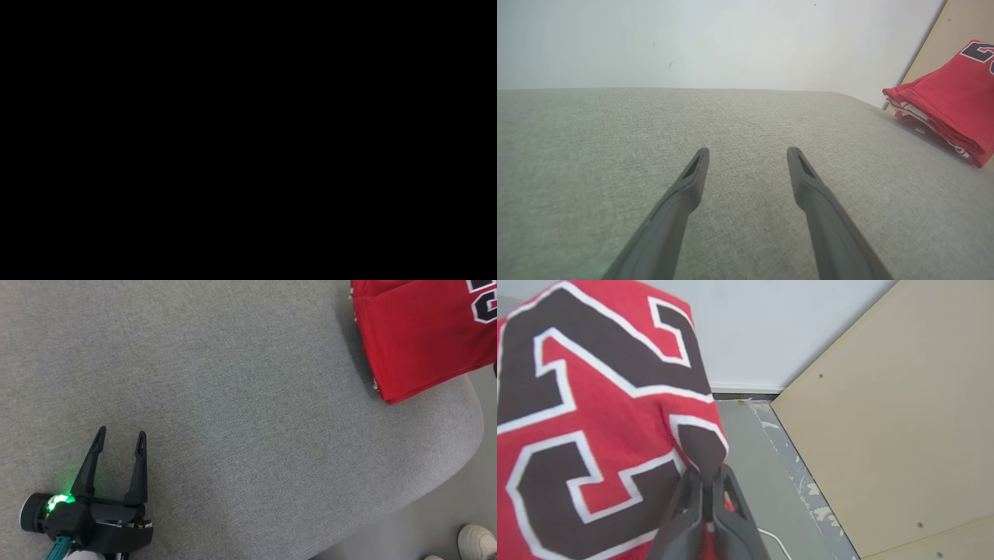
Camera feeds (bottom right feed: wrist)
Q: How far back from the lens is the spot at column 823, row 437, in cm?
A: 97.2 centimetres
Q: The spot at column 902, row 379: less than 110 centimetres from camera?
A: yes
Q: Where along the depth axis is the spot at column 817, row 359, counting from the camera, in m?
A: 0.972 metres
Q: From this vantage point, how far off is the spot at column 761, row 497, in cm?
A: 81.5 centimetres
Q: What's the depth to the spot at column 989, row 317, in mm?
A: 671 millimetres
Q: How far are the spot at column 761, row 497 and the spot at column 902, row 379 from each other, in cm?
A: 46.0 centimetres
